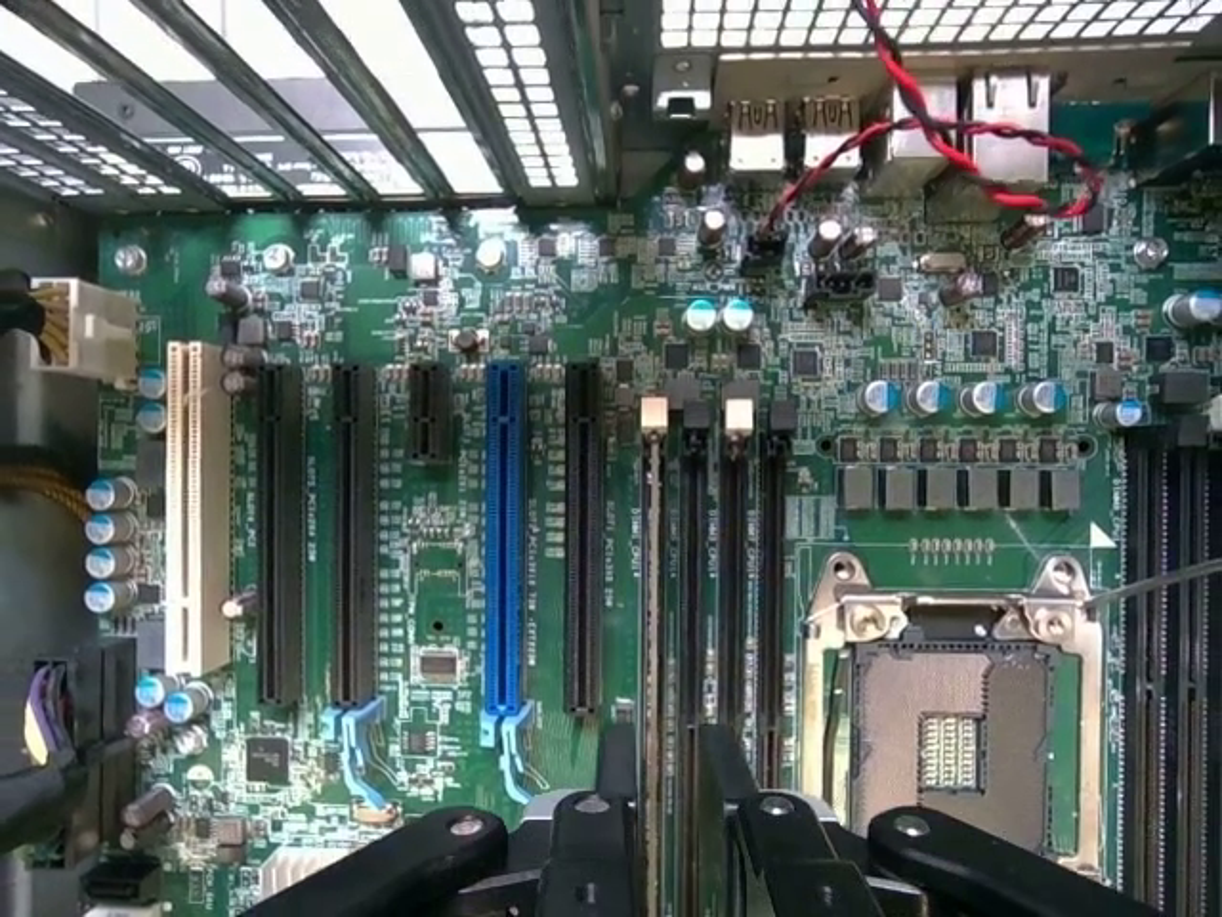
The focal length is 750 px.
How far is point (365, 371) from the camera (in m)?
0.195
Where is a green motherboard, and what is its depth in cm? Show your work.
Location: (715, 516)
Endpoints: (230, 576), (1132, 523)
Span in the image = sqrt((1132 - 230)^2 + (576 - 523)^2) = 904 px
Physical span: about 23.9 cm
Distance from the camera = focal length * physical span / span in the image = 750 * 23.9 / 904 = 19.8 cm
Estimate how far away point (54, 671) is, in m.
0.180
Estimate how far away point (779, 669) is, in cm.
19.6
